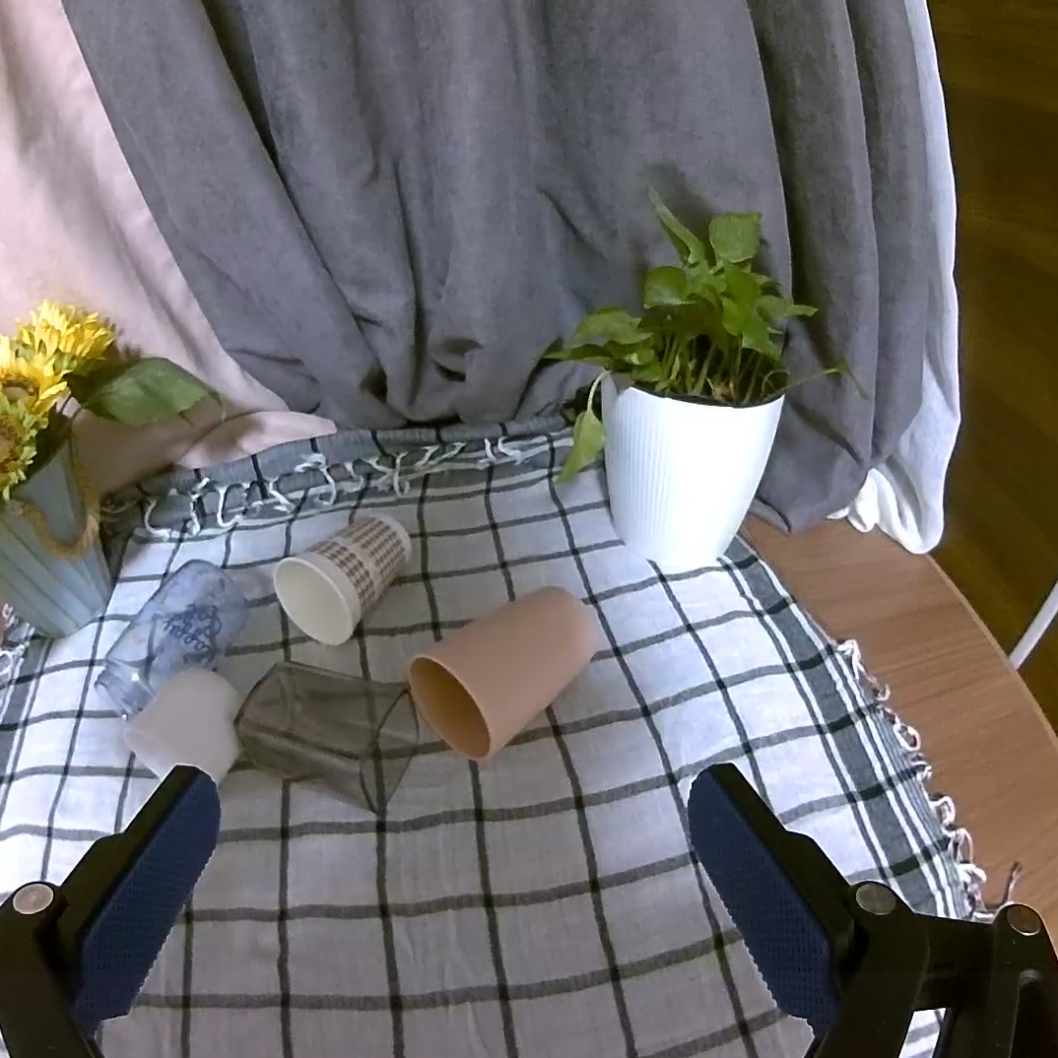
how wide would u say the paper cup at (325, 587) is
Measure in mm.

58 mm

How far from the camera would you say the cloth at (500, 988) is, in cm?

26.2 cm

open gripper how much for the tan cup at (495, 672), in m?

0.065 m

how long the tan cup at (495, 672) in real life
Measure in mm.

120 mm

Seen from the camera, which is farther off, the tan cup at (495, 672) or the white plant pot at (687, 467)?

the white plant pot

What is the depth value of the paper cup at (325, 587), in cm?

40.6 cm

